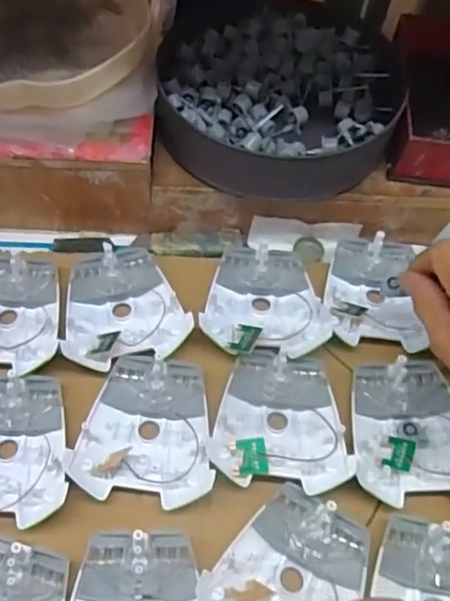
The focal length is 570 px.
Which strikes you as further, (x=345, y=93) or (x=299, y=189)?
(x=345, y=93)

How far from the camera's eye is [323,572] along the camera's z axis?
373 mm

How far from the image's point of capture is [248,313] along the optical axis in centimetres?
48.1

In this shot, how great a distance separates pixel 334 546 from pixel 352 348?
155mm

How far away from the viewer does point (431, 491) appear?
401mm

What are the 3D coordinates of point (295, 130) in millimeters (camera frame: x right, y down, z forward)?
(61, -148, 507)

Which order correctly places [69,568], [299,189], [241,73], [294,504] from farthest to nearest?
1. [241,73]
2. [299,189]
3. [294,504]
4. [69,568]

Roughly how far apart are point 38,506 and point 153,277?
206mm

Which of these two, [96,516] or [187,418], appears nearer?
[96,516]

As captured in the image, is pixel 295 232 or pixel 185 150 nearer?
pixel 185 150

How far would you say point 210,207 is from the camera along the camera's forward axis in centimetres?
50.5

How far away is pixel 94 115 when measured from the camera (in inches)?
17.96

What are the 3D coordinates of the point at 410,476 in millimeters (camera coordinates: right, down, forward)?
(131, 124, 404)

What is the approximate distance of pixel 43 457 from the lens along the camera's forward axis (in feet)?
1.284

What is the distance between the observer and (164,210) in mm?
506

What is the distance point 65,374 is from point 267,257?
200 mm

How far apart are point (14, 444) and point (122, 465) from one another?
8.3 cm

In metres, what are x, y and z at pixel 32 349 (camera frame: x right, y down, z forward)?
(-0.152, 0.038, 0.437)

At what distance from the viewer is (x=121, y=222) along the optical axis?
0.519 metres

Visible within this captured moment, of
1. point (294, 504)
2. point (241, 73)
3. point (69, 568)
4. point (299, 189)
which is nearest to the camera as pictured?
point (69, 568)

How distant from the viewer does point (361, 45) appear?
542mm

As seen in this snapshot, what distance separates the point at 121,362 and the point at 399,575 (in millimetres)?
246

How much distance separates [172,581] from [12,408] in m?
0.169
